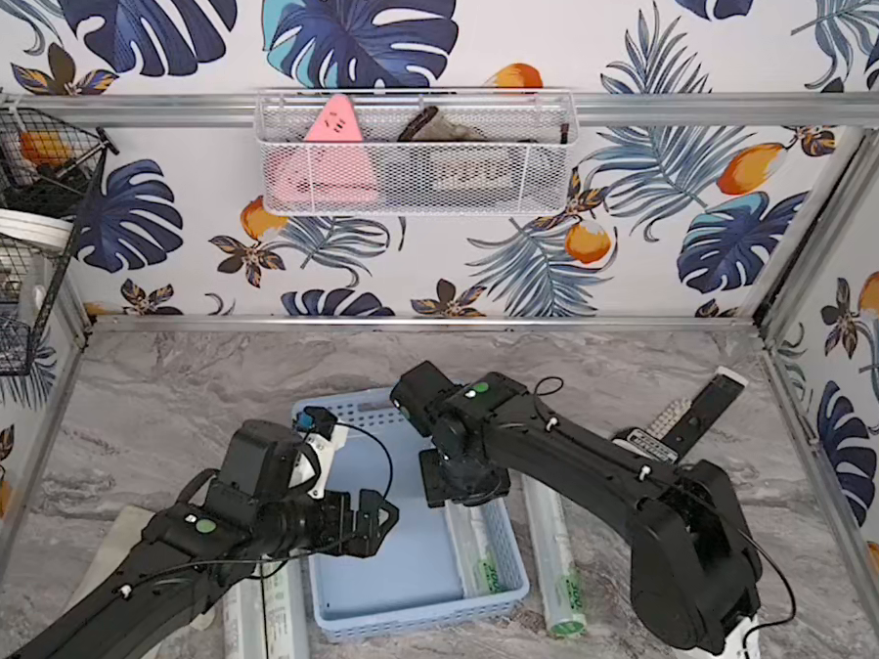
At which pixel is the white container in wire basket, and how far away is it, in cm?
(27, 259), 81.8 cm
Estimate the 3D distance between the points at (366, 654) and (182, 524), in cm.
38.2
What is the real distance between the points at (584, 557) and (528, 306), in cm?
48.3
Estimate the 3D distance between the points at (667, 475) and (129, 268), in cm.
94.4
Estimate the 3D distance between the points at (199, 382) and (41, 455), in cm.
26.2
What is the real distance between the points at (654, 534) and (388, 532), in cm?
31.6
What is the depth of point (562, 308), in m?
1.281
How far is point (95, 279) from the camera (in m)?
1.211
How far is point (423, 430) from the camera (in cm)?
79.5
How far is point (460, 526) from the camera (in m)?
0.949
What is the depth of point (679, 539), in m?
0.542
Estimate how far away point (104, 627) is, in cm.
49.8
